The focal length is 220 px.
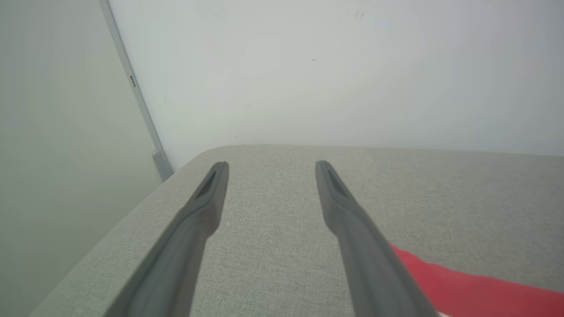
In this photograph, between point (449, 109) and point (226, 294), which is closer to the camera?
point (226, 294)

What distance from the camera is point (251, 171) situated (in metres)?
0.421

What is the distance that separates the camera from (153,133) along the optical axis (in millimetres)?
836

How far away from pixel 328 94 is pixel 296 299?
1.692 feet

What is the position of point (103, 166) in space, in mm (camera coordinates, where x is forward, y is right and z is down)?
(676, -565, 27)

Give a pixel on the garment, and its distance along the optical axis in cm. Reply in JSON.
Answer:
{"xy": [469, 289], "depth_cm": 19.0}

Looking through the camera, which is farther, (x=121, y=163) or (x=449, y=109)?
(x=121, y=163)

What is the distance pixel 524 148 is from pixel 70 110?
121.6 centimetres

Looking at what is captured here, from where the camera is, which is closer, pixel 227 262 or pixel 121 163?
pixel 227 262

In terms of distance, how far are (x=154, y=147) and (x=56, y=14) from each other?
488 mm

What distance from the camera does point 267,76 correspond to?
623mm

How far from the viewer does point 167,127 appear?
0.830 m

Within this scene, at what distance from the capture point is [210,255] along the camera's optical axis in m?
0.267

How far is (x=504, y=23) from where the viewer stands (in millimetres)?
429

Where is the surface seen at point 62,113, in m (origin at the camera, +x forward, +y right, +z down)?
(0.544, -0.578, -0.119)

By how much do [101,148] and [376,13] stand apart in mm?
854

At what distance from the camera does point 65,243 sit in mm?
590

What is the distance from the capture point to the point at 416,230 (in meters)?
0.259
